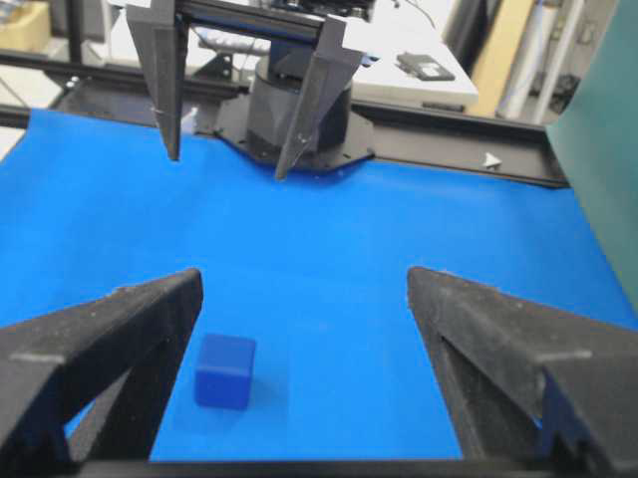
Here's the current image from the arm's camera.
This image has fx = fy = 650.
| depth difference (the spot at pixel (45, 28) farther than the blue block at (226, 369)) (inches) | 97 |
| camera-nearest of the spot at pixel (64, 332) and the spot at pixel (301, 445) | spot at pixel (64, 332) |
| foreground pick, the spot at pixel (511, 56) vs the spot at pixel (131, 253) | spot at pixel (131, 253) |
| the spot at pixel (399, 285) depth (inches) | 25 |
